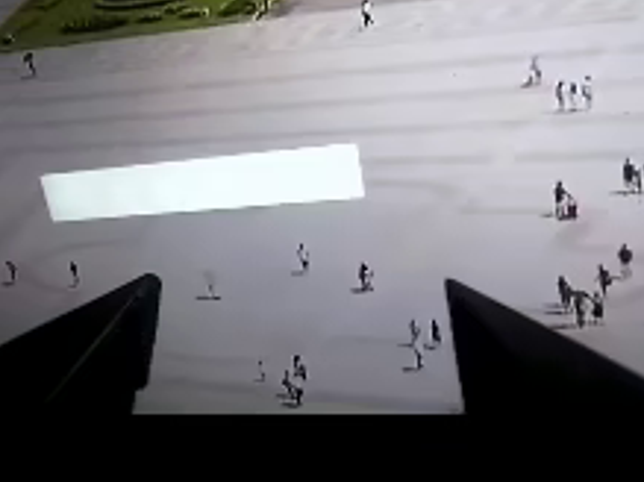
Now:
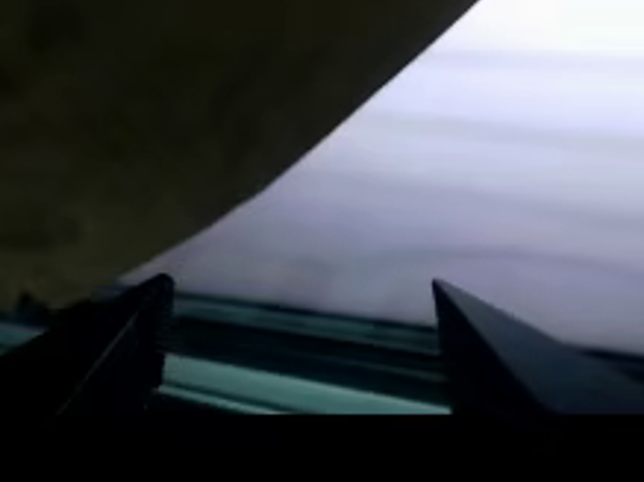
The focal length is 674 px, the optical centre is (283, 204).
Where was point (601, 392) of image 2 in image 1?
on the gripper
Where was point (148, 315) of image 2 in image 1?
on the gripper
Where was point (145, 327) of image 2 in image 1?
on the gripper
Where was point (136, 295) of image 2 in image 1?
on the gripper
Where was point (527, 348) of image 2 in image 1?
on the gripper
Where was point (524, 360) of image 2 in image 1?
on the gripper
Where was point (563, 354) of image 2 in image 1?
on the gripper
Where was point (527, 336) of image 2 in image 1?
on the gripper
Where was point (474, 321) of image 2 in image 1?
on the gripper
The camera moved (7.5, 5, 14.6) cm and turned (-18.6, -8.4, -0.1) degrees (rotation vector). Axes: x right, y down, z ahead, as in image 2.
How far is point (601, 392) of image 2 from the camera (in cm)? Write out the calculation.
Same point in image 1: it moves with the camera, so can't triangulate
Depth ≈ 10.6 cm
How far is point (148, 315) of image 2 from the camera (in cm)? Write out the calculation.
Same point in image 1: it moves with the camera, so can't triangulate
Depth ≈ 14.7 cm
